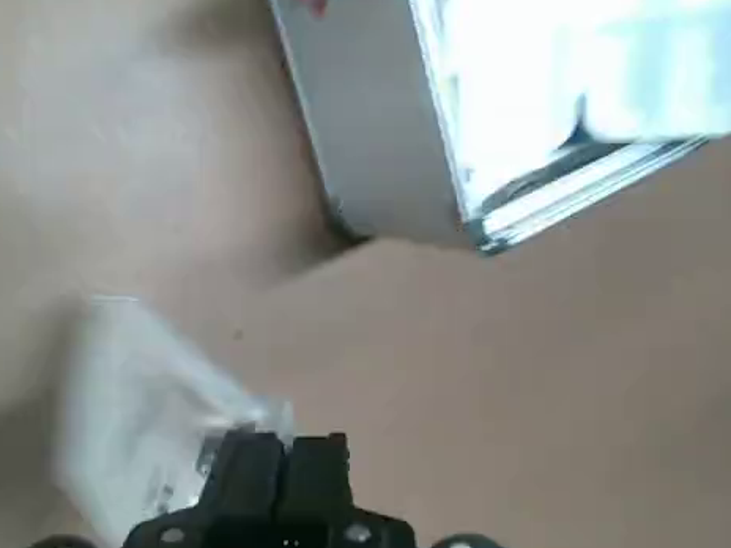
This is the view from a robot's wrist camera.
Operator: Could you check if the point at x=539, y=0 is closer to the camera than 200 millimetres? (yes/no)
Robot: No.
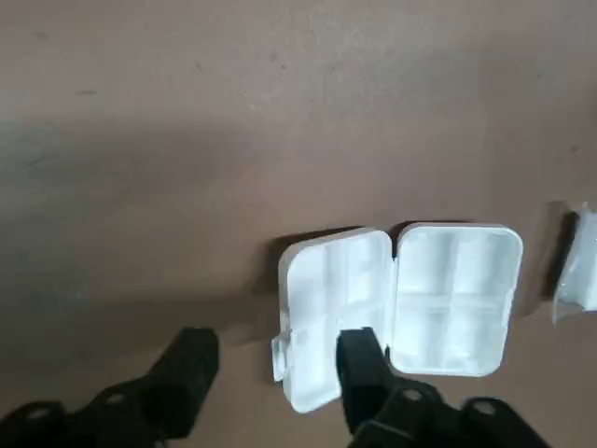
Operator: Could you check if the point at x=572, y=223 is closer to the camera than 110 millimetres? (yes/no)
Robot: No.
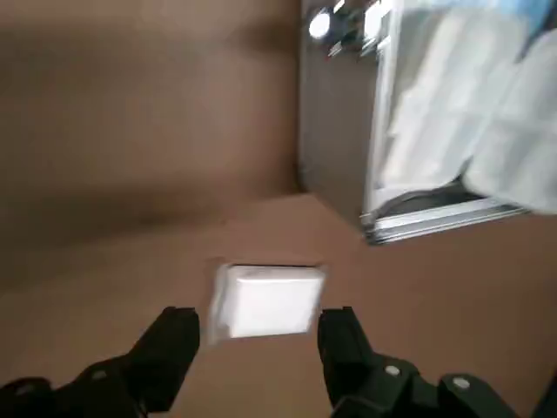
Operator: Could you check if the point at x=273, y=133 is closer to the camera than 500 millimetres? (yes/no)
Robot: Yes.
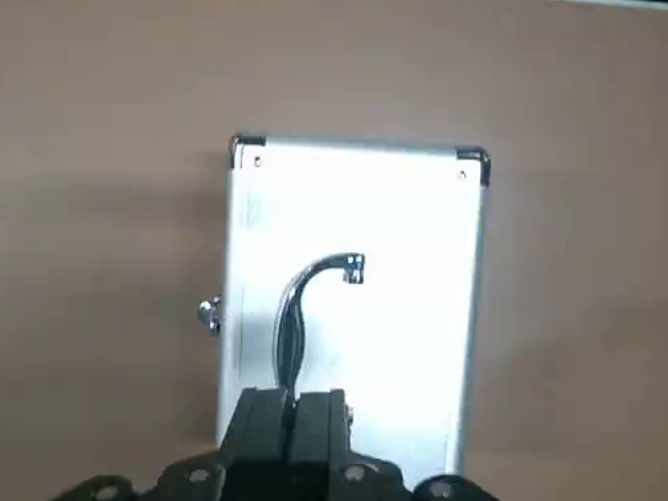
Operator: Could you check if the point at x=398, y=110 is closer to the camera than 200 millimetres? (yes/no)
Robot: No.
